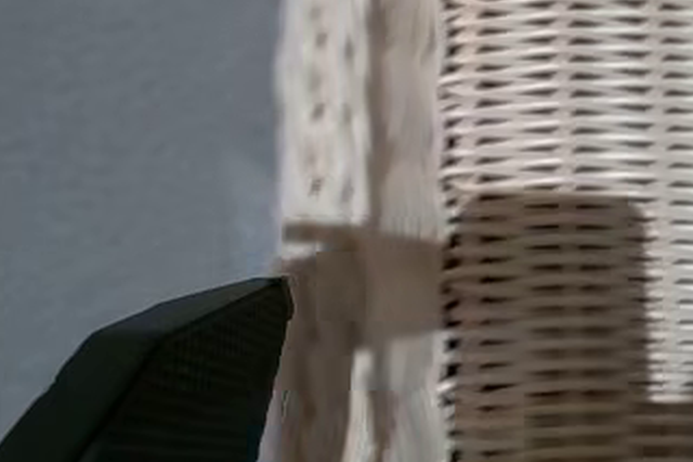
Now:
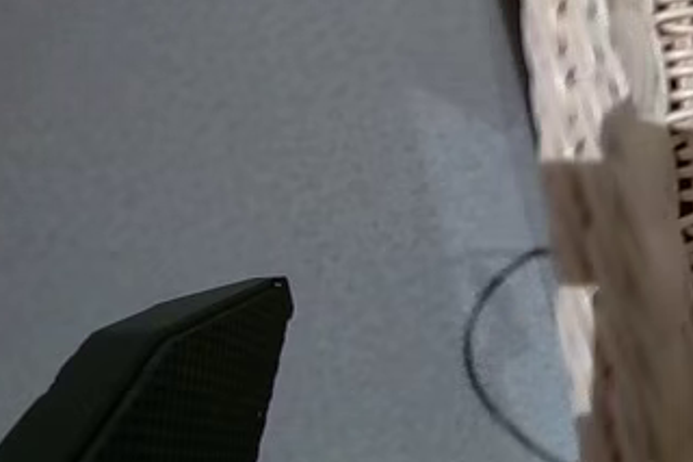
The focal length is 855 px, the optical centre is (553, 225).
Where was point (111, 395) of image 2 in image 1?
on the gripper
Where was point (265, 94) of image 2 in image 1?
[74, 105]
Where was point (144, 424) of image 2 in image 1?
on the gripper
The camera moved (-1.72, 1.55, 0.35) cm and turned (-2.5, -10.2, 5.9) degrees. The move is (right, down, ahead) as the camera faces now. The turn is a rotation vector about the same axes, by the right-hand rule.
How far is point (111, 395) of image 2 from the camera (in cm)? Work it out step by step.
In image 1: it moves with the camera, so can't triangulate
Depth by eye ≈ 7.5 cm
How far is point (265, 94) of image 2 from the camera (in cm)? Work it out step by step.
In image 1: (74, 105)
Lens distortion: small
Without the rotation = (74, 105) rotated by (2.5, 10.2, -5.9) degrees = (245, 117)
Disparity in y = 117 − 94 = 23 px
Pixels from centre = 117 − 225 = -108 px
Depth = (focal length × move down − pixels from centre × move ahead) / disparity = (855 × 1.55 − (-108) × 0.35) / 23 = (1325.25 − (-37.8)) / 23 = 1363.05 / 23 = 59.3 cm
